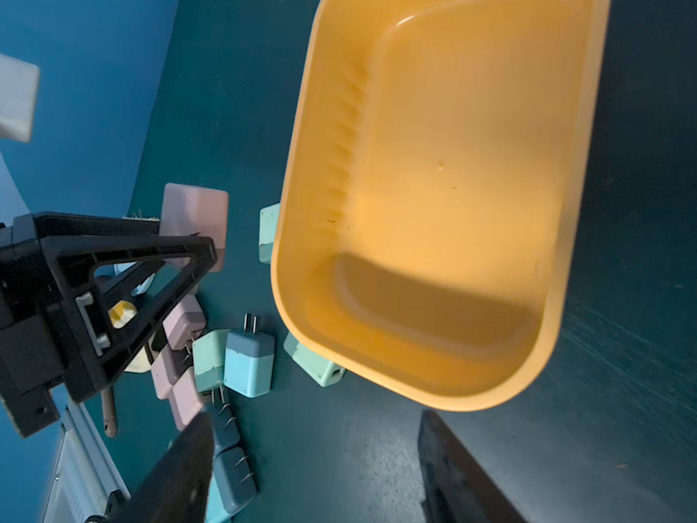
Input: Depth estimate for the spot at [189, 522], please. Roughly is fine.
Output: Close to 0.08 meters.
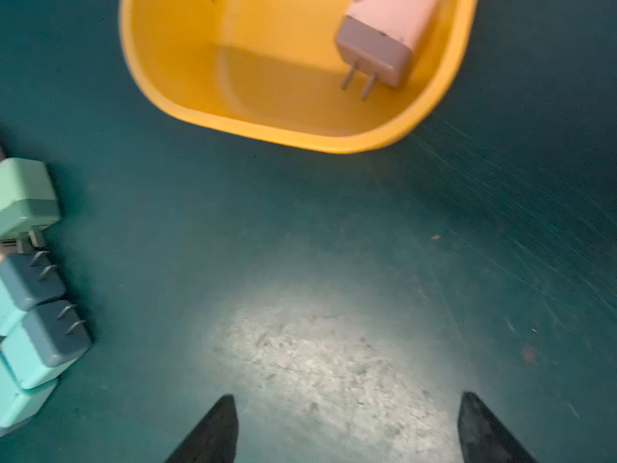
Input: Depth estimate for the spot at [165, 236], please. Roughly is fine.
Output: Close to 0.25 meters.
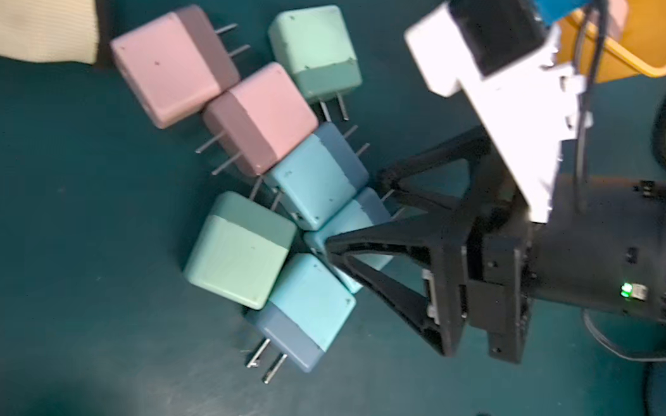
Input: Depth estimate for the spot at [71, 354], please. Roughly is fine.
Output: Close to 0.21 meters.
